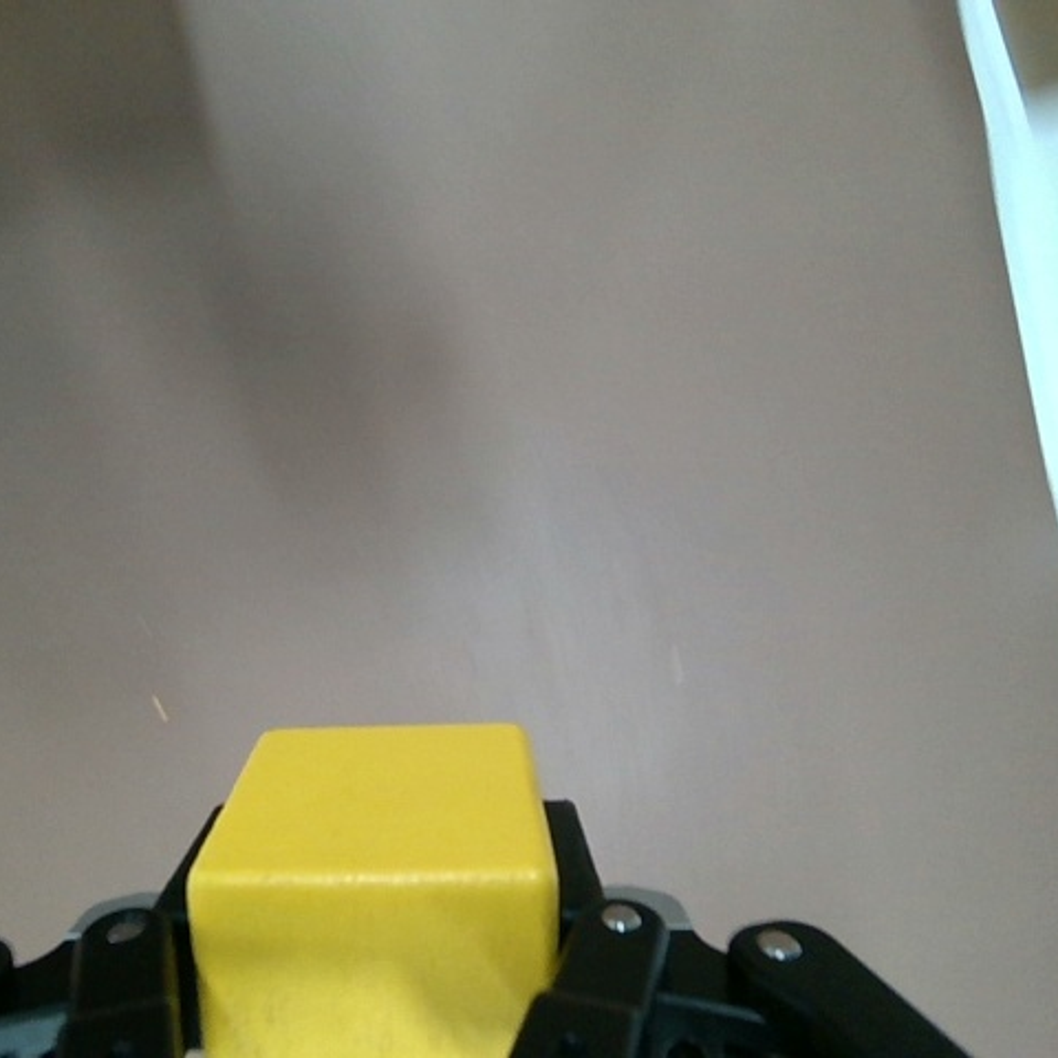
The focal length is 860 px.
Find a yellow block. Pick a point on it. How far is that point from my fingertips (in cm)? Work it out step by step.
Where the fingertips would meet: pixel (394, 843), depth ≈ 16.4 cm
Yellow block: pixel (373, 882), depth ≈ 11.1 cm
Ahead = object depth − fingertip depth = 11.1 − 16.4 = -5.3 cm
Right of the fingertips ≈ 0.1 cm
Down from the fingertips ≈ -1.4 cm
Distance = √(ahead² + right² + down²) = √((-5.3)² + 0.1² + (-1.4)²) = 5.5 cm
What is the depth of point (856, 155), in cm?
41.8
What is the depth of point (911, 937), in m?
0.463
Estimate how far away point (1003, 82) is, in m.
0.413
